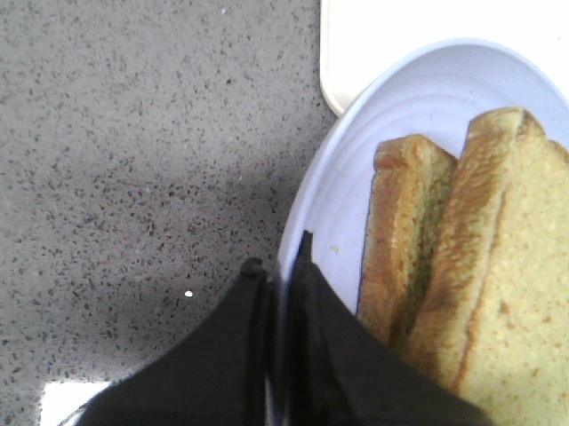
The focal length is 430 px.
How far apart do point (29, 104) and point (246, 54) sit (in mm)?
116

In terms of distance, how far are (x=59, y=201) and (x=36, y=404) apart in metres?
0.091

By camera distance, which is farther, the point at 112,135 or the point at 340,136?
the point at 112,135

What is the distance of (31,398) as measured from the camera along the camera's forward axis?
0.192m

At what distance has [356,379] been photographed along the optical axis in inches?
2.62

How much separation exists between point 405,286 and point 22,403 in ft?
0.563

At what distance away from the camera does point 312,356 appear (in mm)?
78

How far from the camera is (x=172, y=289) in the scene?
21.2cm

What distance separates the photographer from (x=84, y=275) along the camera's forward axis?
208 millimetres

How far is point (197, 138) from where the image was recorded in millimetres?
233

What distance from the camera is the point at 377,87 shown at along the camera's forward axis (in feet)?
0.476

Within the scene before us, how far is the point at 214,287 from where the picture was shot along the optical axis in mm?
216

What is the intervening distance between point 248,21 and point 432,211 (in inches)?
6.22

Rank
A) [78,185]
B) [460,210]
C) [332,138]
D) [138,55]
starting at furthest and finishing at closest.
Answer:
[138,55] → [78,185] → [460,210] → [332,138]

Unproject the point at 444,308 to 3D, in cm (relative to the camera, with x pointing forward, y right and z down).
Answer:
(13.7, 5.0, 3.6)

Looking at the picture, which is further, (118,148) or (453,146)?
(118,148)

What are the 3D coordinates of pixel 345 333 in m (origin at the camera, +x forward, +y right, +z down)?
(0.082, 0.011, 0.026)

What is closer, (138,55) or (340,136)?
(340,136)

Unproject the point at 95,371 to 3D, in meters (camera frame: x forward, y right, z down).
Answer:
(0.199, -0.086, 0.081)

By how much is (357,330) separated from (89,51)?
8.59 inches

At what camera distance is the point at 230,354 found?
0.238ft

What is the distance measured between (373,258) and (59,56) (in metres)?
0.193

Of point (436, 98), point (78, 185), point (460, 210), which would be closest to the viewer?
point (460, 210)
